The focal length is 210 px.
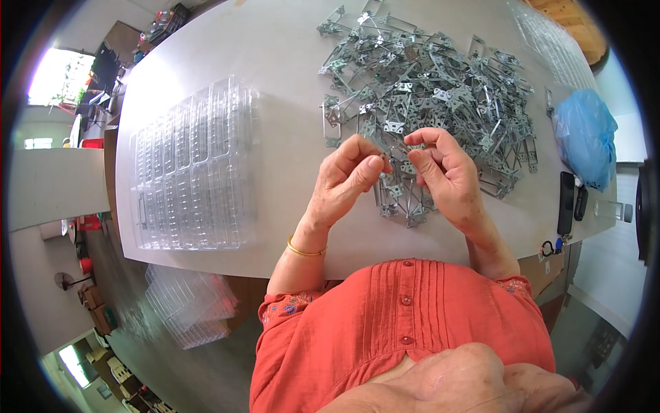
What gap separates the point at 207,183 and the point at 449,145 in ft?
1.380

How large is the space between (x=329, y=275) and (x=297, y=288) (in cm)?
8.1

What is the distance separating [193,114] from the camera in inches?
13.77

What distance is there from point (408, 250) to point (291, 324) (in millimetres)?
253

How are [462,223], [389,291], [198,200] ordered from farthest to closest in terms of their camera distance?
[198,200], [389,291], [462,223]

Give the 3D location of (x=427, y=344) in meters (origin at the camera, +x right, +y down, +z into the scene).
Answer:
(0.107, 0.146, 0.181)

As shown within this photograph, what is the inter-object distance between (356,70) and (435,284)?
0.388 metres

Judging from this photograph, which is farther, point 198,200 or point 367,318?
point 198,200

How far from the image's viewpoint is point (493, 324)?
17.0cm

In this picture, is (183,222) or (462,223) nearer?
(462,223)

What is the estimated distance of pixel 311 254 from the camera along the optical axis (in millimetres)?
327

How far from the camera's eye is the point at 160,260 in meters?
0.495

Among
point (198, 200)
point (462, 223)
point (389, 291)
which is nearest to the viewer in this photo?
point (462, 223)

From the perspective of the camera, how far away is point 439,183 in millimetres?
220

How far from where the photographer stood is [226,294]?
0.684m

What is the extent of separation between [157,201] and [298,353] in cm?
48.6

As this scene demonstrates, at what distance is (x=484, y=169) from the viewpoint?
33.6 cm

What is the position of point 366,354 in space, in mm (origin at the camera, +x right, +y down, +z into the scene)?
(39, 155, 189)

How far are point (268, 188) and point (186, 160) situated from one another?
20.5 centimetres

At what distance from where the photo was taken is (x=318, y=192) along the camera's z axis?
264 millimetres

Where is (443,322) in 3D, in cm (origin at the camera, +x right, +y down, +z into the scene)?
(13.6, 13.3, 20.2)

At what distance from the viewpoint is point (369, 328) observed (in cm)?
21.5

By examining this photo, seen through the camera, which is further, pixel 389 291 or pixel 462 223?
pixel 389 291
